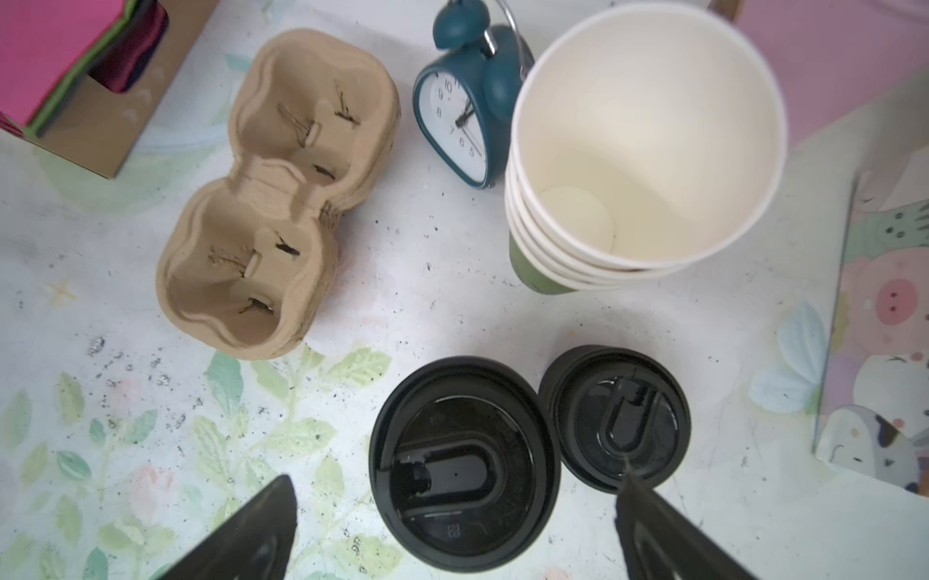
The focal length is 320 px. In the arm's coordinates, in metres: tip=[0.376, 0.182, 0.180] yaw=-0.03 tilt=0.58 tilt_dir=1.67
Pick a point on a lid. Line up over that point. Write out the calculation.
Lid: pixel (462, 462)
Spot straight below the gripper: (460, 446)
Error right in the image ≈ 0.000 m
Error up in the image ≈ -0.006 m
Image right, in the arm's axes = (cos(yaw), sin(yaw)) = (cos(-0.03), sin(-0.03)) = (1.000, -0.030)
Image up, in the arm's axes = (-sin(yaw), cos(yaw)) = (0.030, 1.000)
Move = error right · image right + error up · image up = 0.000 · (1.000, -0.030) + (-0.006) · (0.030, 1.000) = (0.000, -0.006) m
New position = tip + move = (0.376, 0.182) + (0.000, -0.006) = (0.376, 0.176) m
Distance to move = √(0.000² + (-0.006)²) = 0.006 m
Lined up to begin with (within 0.02 m)? 0.006 < 0.02, so yes
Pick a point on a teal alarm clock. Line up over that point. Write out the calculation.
Teal alarm clock: pixel (466, 89)
Spot straight below the gripper: (460, 446)
Error right in the image ≈ 0.001 m
Error up in the image ≈ 0.184 m
Image right, in the arm's axes = (cos(yaw), sin(yaw)) = (cos(-0.03), sin(-0.03)) = (1.000, -0.030)
Image up, in the arm's axes = (-sin(yaw), cos(yaw)) = (0.030, 1.000)
Move = error right · image right + error up · image up = 0.001 · (1.000, -0.030) + 0.184 · (0.030, 1.000) = (0.007, 0.184) m
New position = tip + move = (0.376, 0.182) + (0.007, 0.184) = (0.383, 0.366) m
Distance to move = √(0.007² + 0.184²) = 0.184 m
Lined up to begin with (within 0.02 m)? 0.184 ≥ 0.02, so no
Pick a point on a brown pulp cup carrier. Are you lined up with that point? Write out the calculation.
Brown pulp cup carrier: pixel (247, 264)
Spot straight below the gripper: (460, 446)
Error right in the image ≈ -0.173 m
Error up in the image ≈ 0.100 m
Image right, in the arm's axes = (cos(yaw), sin(yaw)) = (cos(-0.03), sin(-0.03)) = (1.000, -0.030)
Image up, in the arm's axes = (-sin(yaw), cos(yaw)) = (0.030, 1.000)
Move = error right · image right + error up · image up = -0.173 · (1.000, -0.030) + 0.100 · (0.030, 1.000) = (-0.170, 0.105) m
New position = tip + move = (0.376, 0.182) + (-0.170, 0.105) = (0.206, 0.287) m
Distance to move = √((-0.170)² + 0.105²) = 0.200 m
Lined up (within 0.02 m)? 0.200 ≥ 0.02, so no
